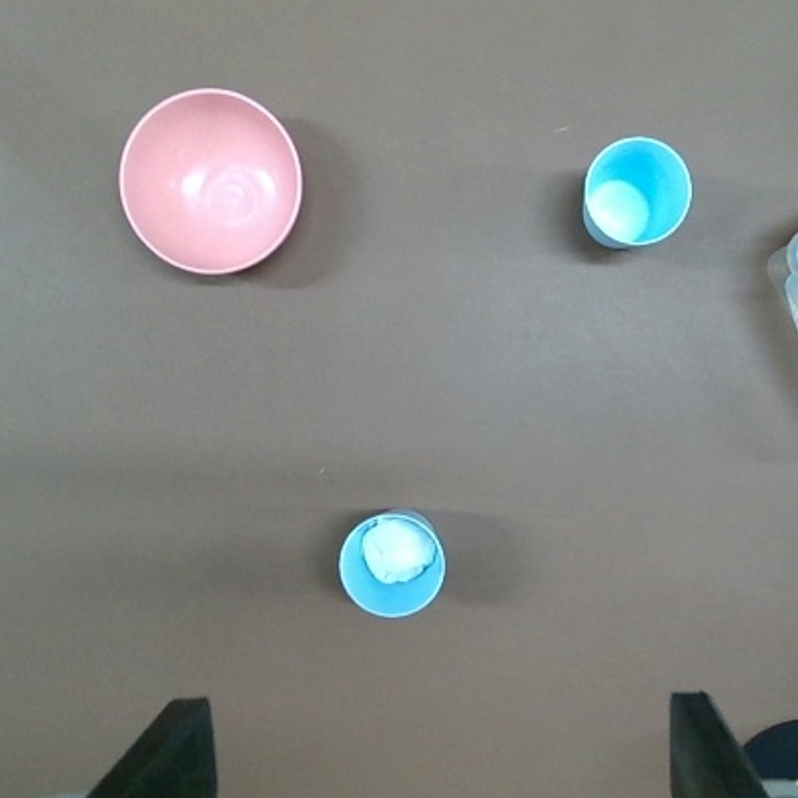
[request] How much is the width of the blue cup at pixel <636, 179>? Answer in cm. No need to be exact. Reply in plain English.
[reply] Somewhere near 8 cm.
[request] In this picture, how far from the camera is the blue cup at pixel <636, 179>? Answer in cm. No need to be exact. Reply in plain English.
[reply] About 62 cm from the camera.
